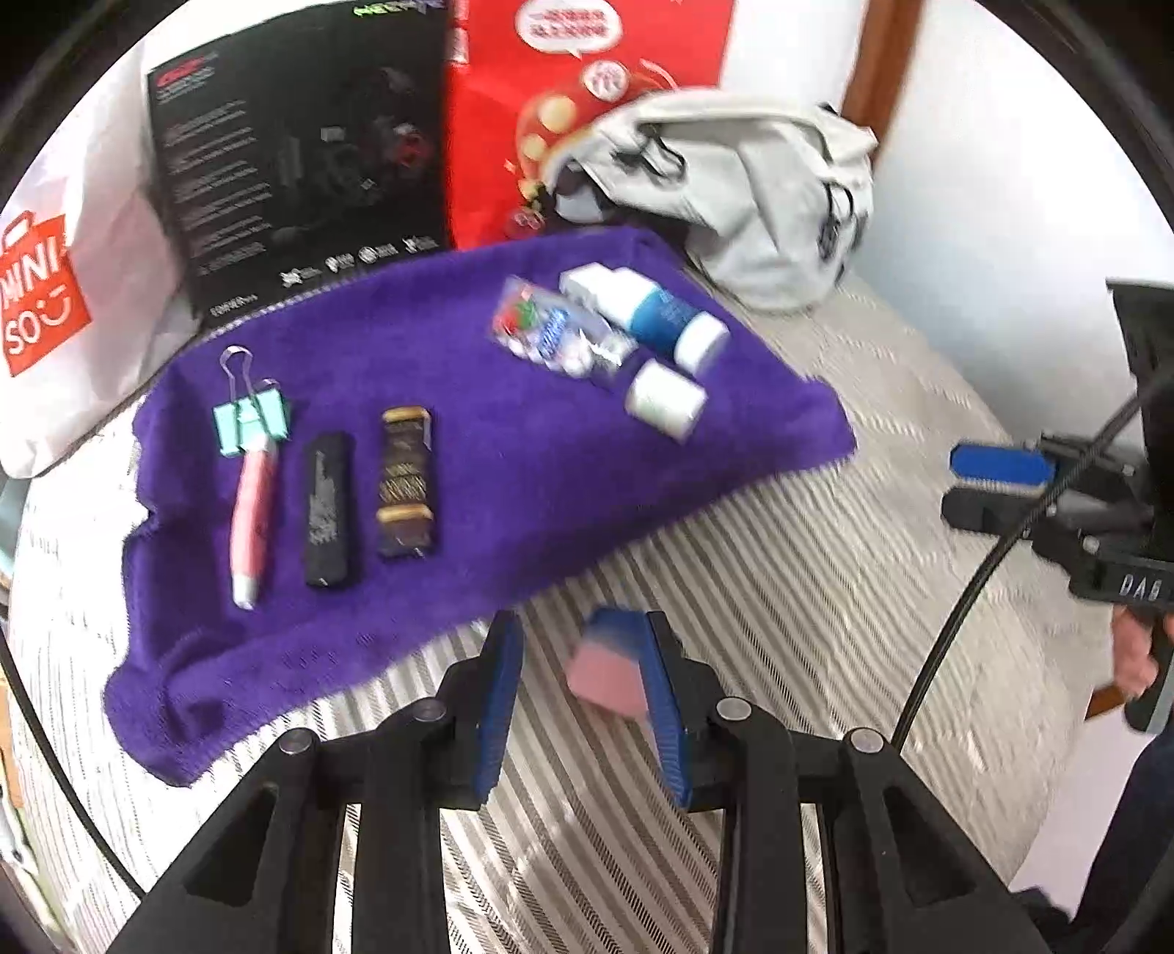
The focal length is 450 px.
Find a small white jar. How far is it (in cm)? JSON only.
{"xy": [664, 400], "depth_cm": 20.6}
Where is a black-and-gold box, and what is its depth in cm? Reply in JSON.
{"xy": [406, 481], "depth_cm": 18.1}
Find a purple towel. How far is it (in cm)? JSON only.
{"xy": [513, 470], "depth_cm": 20.3}
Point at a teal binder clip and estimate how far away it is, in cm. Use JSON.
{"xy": [251, 422], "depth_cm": 18.5}
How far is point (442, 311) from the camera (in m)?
0.257
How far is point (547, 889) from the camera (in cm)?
11.6
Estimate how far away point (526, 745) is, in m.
0.146
